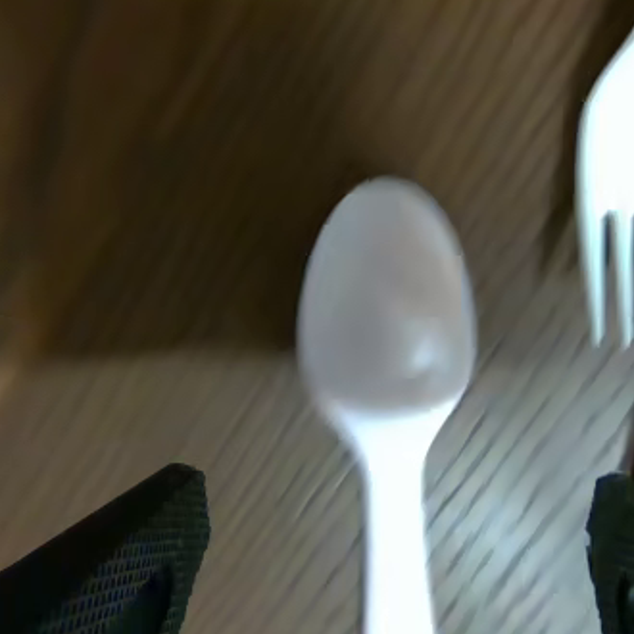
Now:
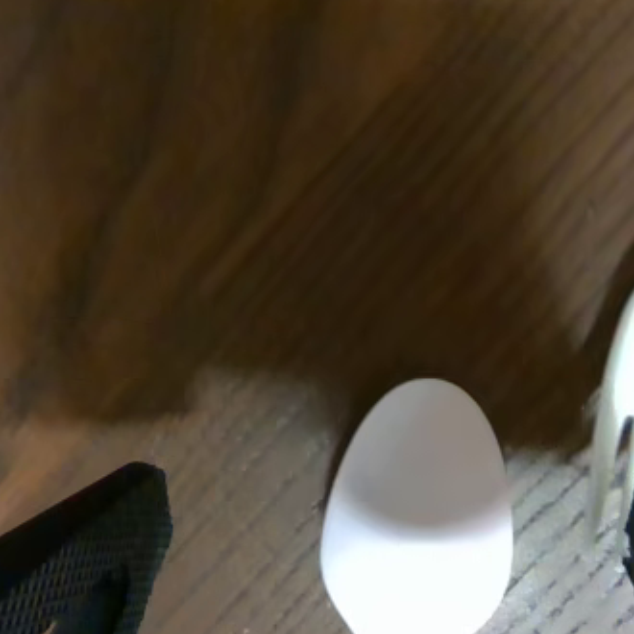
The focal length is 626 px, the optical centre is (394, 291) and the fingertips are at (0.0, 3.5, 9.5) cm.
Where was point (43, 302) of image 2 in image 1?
[12, 168]
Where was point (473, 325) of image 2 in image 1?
[412, 123]
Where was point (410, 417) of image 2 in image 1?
[366, 224]
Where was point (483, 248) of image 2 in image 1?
[410, 49]
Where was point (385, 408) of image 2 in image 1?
[341, 216]
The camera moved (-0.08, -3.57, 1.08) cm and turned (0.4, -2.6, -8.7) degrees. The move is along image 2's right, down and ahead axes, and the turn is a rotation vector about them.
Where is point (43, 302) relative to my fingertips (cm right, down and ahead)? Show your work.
In image 1: (12, 168)
Lens distortion: small
With the camera's turn undone = (12, 168) rotated by (-0.4, 2.6, 8.7) degrees = (72, 123)
Disparity in y = 123 - 302 = -179 px
Pixels from centre = 123 - 291 = -168 px
Depth = (focal length * move down - pixels from centre * move ahead) / disparity = (626 * (-3.57) - (-168) * 1.08) / (-179) = (-2234.82 - (-181.44)) / (-179) = -2053.38 / (-179) = 11.5 cm
Right of the camera = (x - centre x) * depth / focal length = (43 - 394) * 11.5 / 626 = -6.4 cm
Down from the camera = (y - centre y) * depth / focal length = (302 - 291) * 11.5 / 626 = 0.2 cm
From the fingertips = (right, down, depth) - fingertips = (-6.4, 0.2, 11.5) - (0.0, 3.5, 9.5) = (-6.4, -3.3, 2.0) cm
Would the fingertips close on that exact spot? no
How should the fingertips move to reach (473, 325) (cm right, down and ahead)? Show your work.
In image 1: (412, 123)
Lens distortion: small
With the camera's turn undone = (412, 123) rotated by (-0.4, 2.6, 8.7) degrees = (465, 134)
Disparity in y = 134 - 325 = -191 px
Pixels from centre = 134 - 291 = -157 px
Depth = (focal length * move down - pixels from centre * move ahead) / disparity = (626 * (-3.57) - (-157) * 1.08) / (-191) = (-2234.82 - (-169.56)) / (-191) = -2065.26 / (-191) = 10.8 cm
Right of the camera = (x - centre x) * depth / focal length = (473 - 394) * 10.8 / 626 = 1.4 cm
Down from the camera = (y - centre y) * depth / focal length = (325 - 291) * 10.8 / 626 = 0.6 cm
From the fingertips = (right, down, depth) - fingertips = (1.4, 0.6, 10.8) - (0.0, 3.5, 9.5) = (1.4, -2.9, 1.3) cm
Would the fingertips close on that exact spot? no
